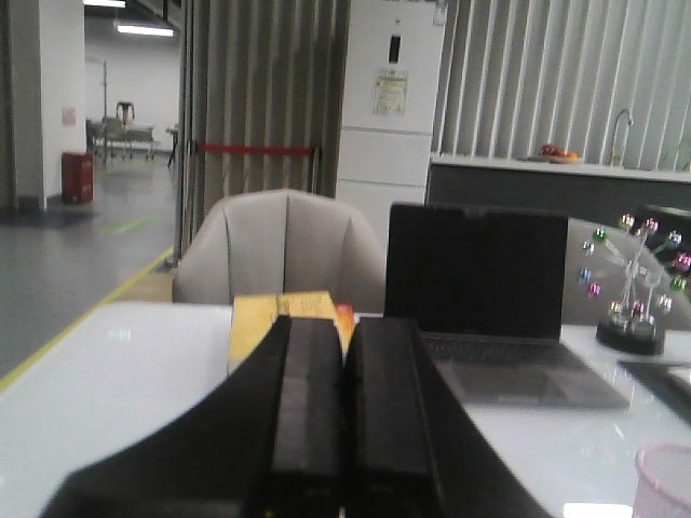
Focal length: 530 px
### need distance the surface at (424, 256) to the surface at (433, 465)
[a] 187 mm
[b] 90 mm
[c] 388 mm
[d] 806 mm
d

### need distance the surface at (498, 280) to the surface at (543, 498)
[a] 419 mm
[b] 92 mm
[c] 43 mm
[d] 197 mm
a

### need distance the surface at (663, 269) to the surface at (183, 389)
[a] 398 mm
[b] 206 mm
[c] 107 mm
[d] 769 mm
d

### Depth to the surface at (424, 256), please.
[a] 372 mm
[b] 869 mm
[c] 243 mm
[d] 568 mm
b

